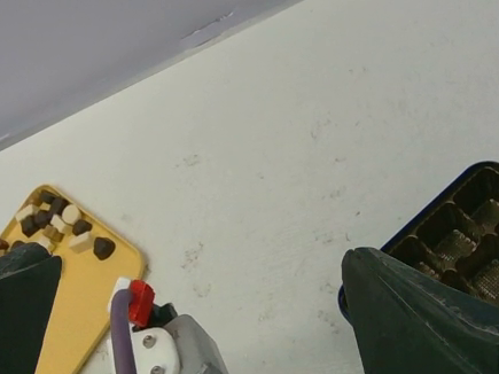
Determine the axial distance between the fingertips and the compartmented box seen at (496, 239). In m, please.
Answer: 0.149 m.
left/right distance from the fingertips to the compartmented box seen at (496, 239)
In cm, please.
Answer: 24.1 cm to the right.
